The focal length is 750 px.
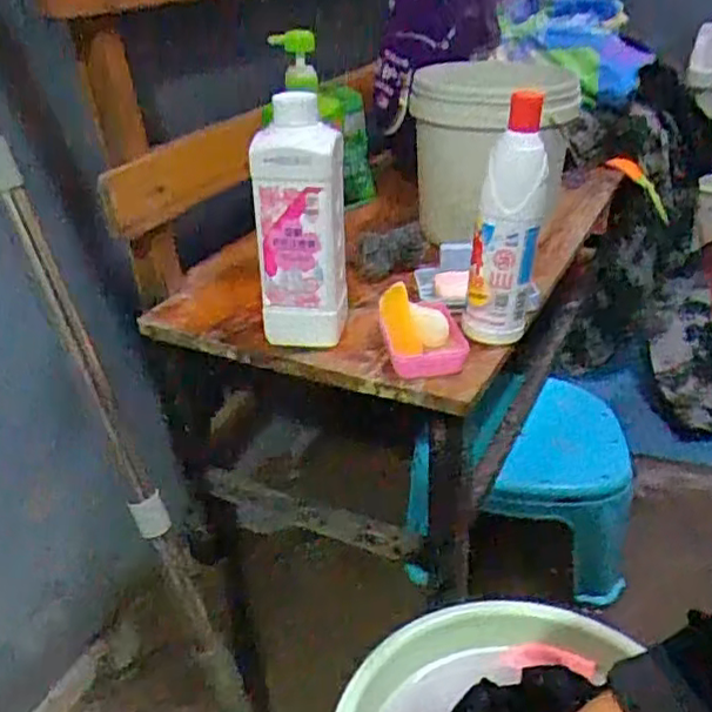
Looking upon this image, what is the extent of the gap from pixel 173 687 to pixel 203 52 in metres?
0.746

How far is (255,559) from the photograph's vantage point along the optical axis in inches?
35.82

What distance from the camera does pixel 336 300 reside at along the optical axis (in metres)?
0.740

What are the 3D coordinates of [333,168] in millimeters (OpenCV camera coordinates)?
(-21, -173, 690)

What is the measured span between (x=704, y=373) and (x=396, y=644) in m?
0.878

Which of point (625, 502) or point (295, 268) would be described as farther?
point (625, 502)

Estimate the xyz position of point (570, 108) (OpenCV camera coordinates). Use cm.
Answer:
(24.5, -28.3, 85.5)

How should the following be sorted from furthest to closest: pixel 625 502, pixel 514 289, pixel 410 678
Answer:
pixel 625 502, pixel 410 678, pixel 514 289

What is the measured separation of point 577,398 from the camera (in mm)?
1089

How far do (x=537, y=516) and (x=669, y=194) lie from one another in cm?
70.0

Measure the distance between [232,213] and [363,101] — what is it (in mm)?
334

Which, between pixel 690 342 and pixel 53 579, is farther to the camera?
pixel 690 342

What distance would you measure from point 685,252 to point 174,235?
0.983 meters

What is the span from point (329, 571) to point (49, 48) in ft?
2.184

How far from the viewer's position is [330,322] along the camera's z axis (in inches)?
29.26

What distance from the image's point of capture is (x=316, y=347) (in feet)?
2.475

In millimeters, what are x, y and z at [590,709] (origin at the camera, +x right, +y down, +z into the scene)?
(109, 163, 346)

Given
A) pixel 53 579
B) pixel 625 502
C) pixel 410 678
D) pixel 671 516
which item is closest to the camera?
pixel 410 678

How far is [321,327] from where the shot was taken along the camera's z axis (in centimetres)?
74.6

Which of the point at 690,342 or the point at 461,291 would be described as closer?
the point at 461,291

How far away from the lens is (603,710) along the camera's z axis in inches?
13.40

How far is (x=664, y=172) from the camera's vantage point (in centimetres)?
131.6

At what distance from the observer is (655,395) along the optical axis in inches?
54.77
